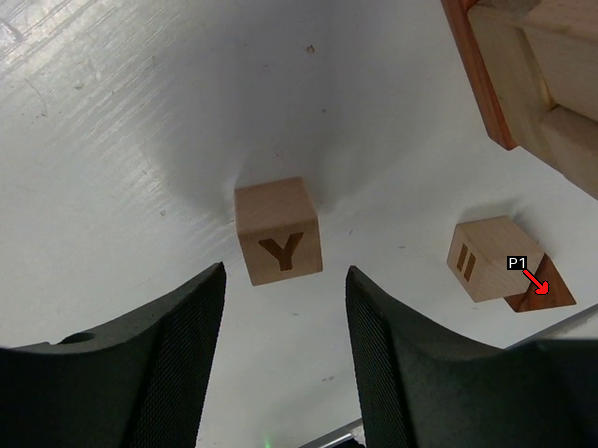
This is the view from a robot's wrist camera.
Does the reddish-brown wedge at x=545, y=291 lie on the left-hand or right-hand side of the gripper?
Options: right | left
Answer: right
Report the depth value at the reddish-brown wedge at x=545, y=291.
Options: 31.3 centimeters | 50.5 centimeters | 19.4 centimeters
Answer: 19.4 centimeters
